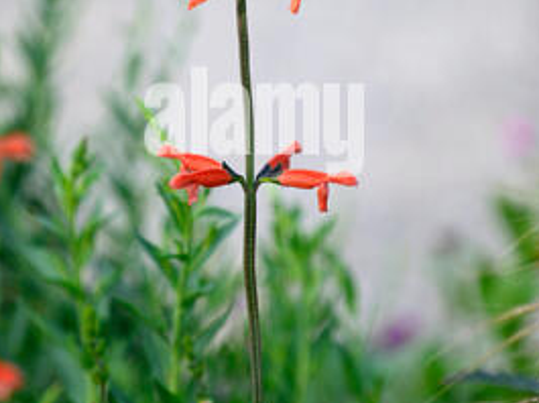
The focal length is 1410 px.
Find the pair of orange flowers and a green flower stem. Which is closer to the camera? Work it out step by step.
Pair of orange flowers: at (269, 174), depth ≈ 54.0 cm
Green flower stem: at (173, 389), depth ≈ 61.9 cm
Comparison: 54.0 < 61.9
Closer to the camera: pair of orange flowers
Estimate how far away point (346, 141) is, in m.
0.662
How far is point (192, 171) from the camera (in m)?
0.536
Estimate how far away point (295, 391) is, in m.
0.736
